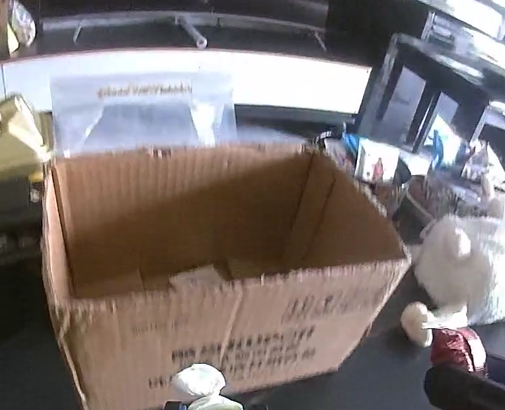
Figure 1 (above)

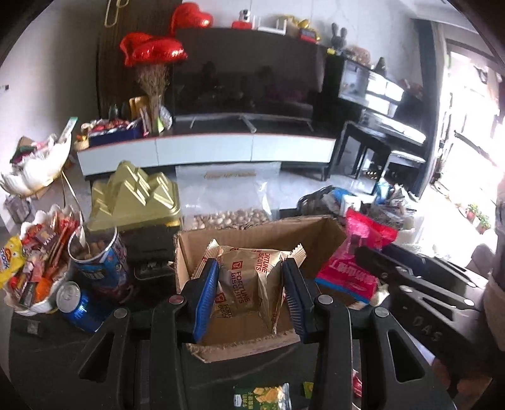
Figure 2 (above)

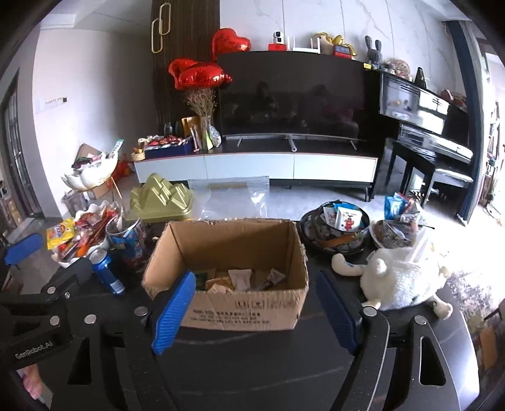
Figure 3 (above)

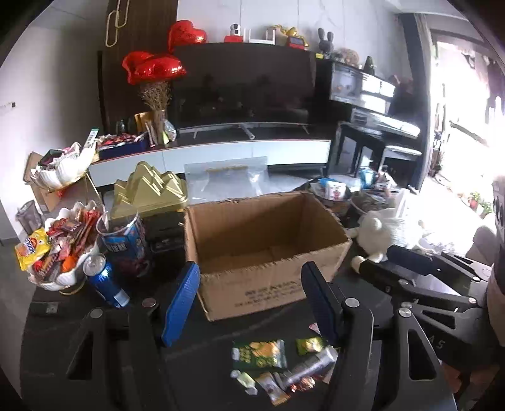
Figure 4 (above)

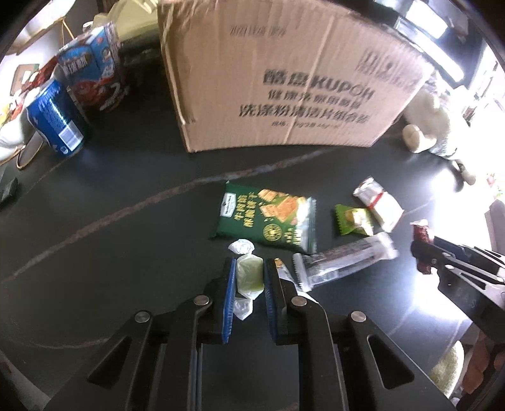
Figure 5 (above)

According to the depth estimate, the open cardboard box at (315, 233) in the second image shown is 311 millimeters from the camera.
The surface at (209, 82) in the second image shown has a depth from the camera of 1144 millimeters.
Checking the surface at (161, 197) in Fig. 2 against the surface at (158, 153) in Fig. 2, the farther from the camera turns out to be the surface at (158, 153) in Fig. 2.
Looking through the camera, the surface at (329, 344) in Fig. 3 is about 284 millimeters away.
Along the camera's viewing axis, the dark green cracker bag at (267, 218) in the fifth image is 159 millimeters out.
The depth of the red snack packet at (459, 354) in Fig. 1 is 141 millimeters.
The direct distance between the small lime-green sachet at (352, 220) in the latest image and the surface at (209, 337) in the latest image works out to 156 millimeters.
